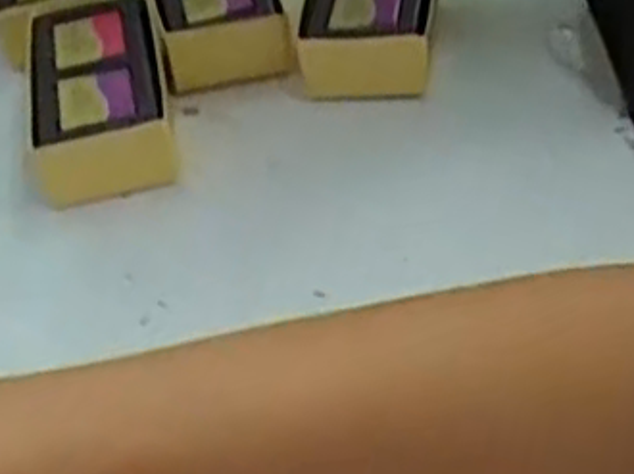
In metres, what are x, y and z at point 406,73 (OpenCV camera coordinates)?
(0.039, -0.070, 0.500)

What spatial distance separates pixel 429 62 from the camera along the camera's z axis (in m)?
0.498

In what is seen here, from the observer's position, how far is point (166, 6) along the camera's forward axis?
55.9cm

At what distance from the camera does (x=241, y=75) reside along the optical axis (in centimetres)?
53.6

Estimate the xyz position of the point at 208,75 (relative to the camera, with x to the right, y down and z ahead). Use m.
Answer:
(-0.049, -0.074, 0.534)

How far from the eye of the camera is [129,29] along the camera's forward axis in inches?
21.16

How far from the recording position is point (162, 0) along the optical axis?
0.560 metres

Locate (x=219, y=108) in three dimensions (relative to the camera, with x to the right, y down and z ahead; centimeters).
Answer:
(-4.4, -5.8, 52.8)

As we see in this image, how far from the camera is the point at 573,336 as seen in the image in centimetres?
29.9

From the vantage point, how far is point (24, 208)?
0.498m

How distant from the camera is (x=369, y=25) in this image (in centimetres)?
51.8

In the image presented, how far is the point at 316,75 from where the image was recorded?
518mm
